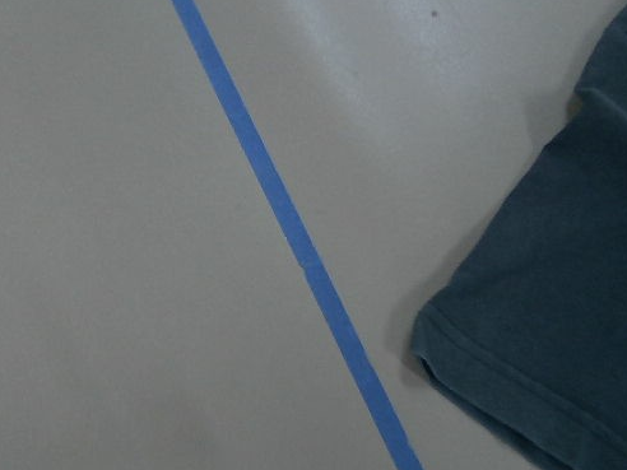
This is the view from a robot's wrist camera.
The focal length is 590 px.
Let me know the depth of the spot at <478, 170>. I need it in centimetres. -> Approx. 29.3 centimetres.
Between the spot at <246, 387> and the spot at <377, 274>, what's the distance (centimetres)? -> Approx. 7.7 centimetres.
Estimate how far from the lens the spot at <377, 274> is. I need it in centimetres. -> Approx. 27.3 centimetres.
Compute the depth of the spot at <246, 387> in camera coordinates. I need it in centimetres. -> Approx. 25.4 centimetres.
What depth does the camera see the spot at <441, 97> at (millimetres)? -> Approx. 302 millimetres.
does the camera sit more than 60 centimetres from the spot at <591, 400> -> No.
